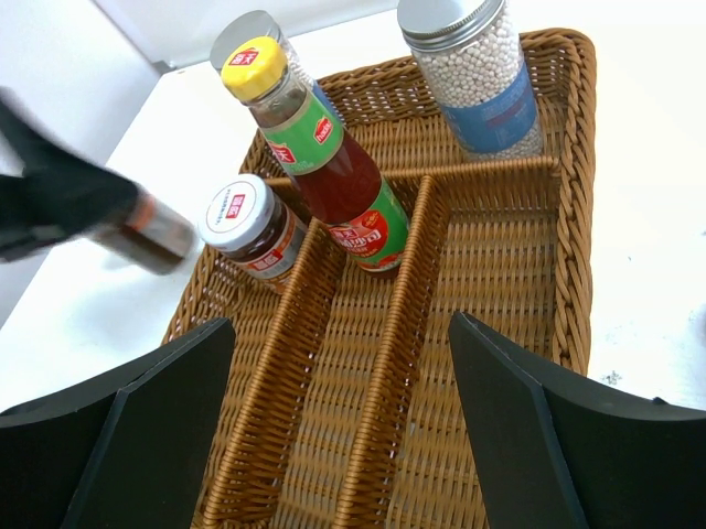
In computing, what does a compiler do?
Translates source code into another form, often machine code.
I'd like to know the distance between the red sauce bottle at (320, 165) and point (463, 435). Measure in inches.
7.1 inches
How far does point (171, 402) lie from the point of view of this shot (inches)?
3.9 inches
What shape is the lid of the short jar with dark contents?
Round
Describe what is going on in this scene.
A woven brown basket with dividers sits on a white surface, holding a yellow-capped sauce bottle, a short dark jar and two clear containers with metallic lids. Two dark gripper fingers reach in from the bottom of the view. On the left, a blurry dark gripper appears to be holding another small container.
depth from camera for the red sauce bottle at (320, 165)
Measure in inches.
9.6 inches
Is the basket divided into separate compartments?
Yes, it has several.
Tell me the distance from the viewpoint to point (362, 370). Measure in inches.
12.4 inches
